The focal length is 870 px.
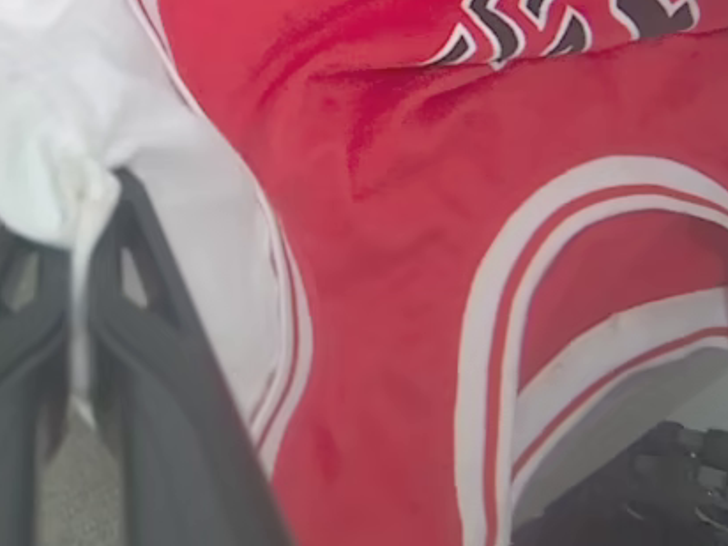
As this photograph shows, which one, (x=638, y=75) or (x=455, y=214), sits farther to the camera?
(x=638, y=75)

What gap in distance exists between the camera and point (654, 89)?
0.974 ft

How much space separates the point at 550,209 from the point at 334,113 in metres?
0.074

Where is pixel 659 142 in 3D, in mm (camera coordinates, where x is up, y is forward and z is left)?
(41, 292, -87)

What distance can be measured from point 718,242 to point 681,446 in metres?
0.309

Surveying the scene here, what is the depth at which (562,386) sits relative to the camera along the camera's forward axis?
0.278 metres

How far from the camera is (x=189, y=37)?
7.89 inches

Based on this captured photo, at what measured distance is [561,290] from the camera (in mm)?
269

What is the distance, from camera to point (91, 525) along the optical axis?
19.2 centimetres

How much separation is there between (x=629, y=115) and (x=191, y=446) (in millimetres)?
247

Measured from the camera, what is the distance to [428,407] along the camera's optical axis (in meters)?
0.237

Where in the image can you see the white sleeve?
(11, 39)

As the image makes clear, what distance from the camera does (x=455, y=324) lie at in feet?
0.801

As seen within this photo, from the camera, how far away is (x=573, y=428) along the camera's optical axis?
11.51 inches

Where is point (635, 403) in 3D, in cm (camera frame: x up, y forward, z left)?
(-4.0, 31.6, -8.3)

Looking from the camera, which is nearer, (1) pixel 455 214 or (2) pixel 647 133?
(1) pixel 455 214

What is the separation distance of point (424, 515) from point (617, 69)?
14.8 centimetres
